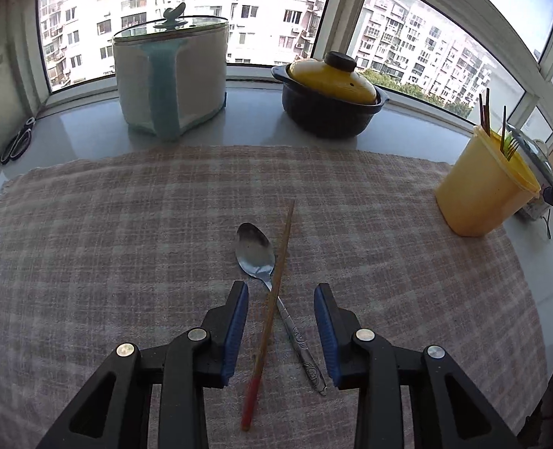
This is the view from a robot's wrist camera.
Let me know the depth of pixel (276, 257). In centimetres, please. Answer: 22.4 centimetres.
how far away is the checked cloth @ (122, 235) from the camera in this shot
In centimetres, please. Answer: 20.6 centimetres.
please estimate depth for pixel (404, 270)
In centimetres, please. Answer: 23.9 centimetres.
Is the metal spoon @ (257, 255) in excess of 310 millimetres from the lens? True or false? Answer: False.
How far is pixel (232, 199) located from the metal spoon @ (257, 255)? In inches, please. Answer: 2.9 inches.
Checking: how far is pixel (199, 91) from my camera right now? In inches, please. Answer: 10.6 inches.
